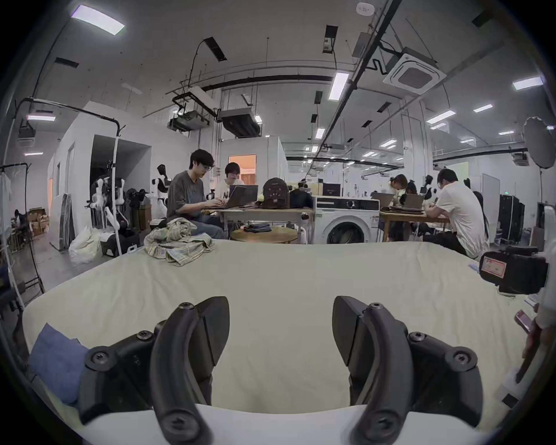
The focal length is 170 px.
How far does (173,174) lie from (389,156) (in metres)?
9.072

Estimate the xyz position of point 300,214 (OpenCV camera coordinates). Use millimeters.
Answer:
(193, -72, 1408)

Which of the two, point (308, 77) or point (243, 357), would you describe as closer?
point (243, 357)

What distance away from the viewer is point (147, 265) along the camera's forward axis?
0.533m

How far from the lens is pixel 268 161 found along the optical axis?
598.2 cm

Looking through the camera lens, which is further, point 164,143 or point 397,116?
point 397,116

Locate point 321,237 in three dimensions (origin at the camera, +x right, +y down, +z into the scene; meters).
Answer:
(0.369, 0.126, 1.371)

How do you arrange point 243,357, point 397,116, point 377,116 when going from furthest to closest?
point 377,116 → point 397,116 → point 243,357

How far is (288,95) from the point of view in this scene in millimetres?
5267

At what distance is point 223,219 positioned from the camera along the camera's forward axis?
168.0 centimetres

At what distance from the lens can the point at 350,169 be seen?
7.187m

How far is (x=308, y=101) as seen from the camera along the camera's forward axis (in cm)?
558.4

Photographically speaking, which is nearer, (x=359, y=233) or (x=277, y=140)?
(x=359, y=233)

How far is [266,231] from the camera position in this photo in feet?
6.262

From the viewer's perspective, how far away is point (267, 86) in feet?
15.668

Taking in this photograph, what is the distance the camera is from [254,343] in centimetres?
27.0

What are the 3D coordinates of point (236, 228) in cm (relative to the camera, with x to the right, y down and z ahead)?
(-51.0, 7.2, 201.3)

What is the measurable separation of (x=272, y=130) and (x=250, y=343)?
7.860 meters

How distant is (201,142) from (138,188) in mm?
2850

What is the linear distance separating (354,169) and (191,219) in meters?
7.682

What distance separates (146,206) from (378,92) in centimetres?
872.7

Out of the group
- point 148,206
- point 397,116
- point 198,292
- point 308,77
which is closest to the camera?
point 198,292

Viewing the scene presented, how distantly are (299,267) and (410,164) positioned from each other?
6.971 m
